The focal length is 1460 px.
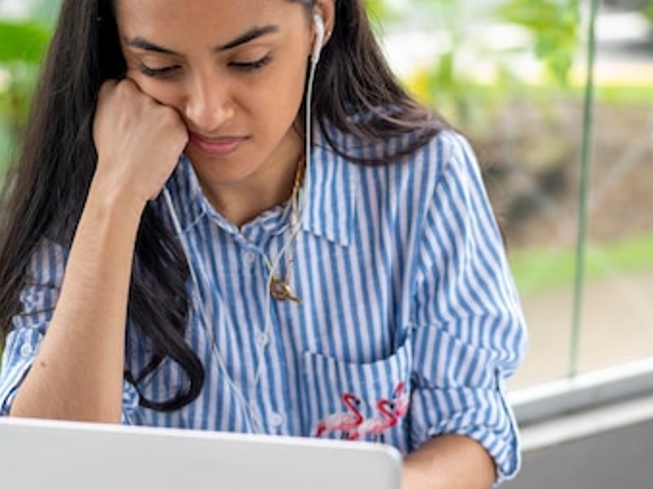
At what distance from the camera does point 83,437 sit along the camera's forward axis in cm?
103

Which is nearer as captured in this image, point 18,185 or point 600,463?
point 18,185

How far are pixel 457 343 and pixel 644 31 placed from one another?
2546 millimetres

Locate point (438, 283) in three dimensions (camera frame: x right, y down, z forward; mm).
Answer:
(122, 43, 1587)

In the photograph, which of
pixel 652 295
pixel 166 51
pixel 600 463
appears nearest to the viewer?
pixel 166 51

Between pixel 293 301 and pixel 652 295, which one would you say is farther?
pixel 652 295

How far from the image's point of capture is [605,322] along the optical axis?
2965 mm

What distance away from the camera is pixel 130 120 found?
1511 mm

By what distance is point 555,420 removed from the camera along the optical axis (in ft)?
7.26

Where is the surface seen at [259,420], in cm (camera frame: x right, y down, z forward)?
(-7, 19, 159)

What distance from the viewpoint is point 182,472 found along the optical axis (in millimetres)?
1028

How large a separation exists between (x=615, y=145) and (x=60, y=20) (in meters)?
2.22

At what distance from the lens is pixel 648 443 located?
2.24 m

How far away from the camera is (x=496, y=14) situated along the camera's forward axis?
3.38 metres

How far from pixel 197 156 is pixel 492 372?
394 millimetres

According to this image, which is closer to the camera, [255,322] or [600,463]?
[255,322]

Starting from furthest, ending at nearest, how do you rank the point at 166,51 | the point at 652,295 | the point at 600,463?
the point at 652,295 → the point at 600,463 → the point at 166,51

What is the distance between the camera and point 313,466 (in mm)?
1004

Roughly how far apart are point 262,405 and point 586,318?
4.14 ft

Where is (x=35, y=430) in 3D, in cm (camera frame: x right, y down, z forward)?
(-21, 13, 104)

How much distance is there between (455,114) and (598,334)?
119cm

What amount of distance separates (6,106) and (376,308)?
1547mm

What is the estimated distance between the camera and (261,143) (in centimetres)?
150
